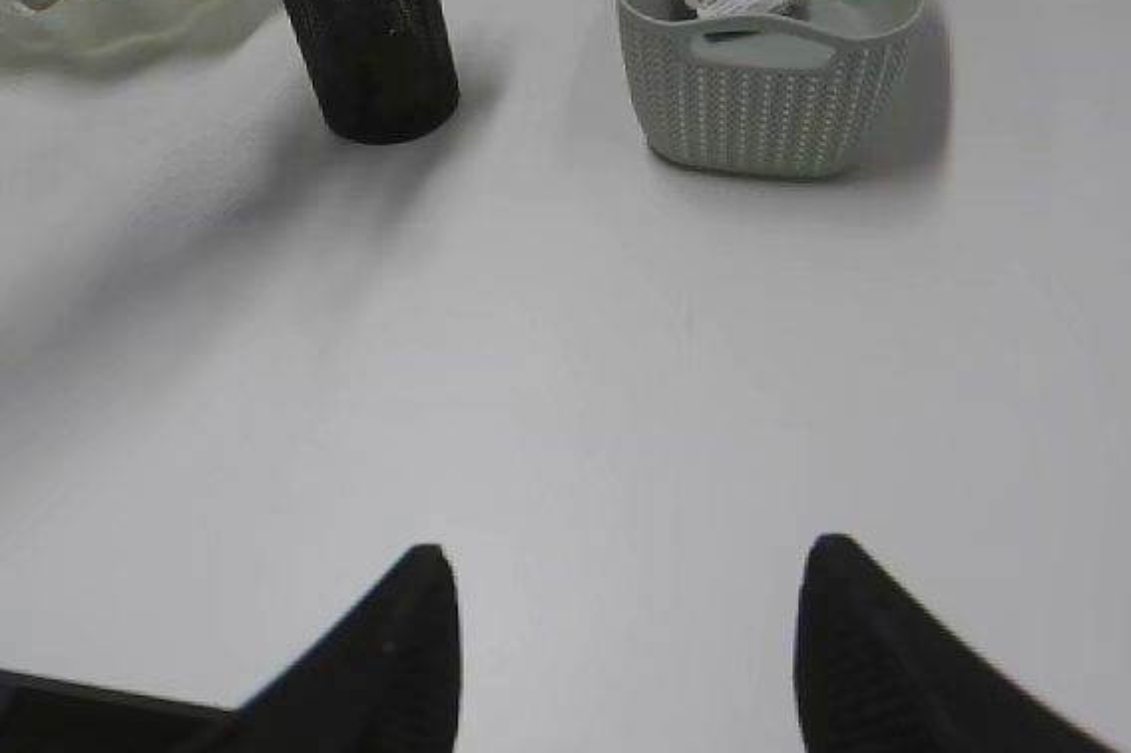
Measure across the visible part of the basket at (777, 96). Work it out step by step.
Physical span ≈ 13.1 cm
Edges: (628, 75), (899, 75)
Span in pixels = 899 - 628 = 271 px
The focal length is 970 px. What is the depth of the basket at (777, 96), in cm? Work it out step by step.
Depth = focal length × physical span / span in pixels = 970 × 13.1 / 271 = 46.9 cm
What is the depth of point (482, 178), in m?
0.521
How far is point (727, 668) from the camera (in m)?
0.353
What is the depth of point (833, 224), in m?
0.491
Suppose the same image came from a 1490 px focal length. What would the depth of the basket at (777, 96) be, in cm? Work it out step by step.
Depth = focal length × physical span / span in pixels = 1490 × 13.1 / 271 = 72.0 cm
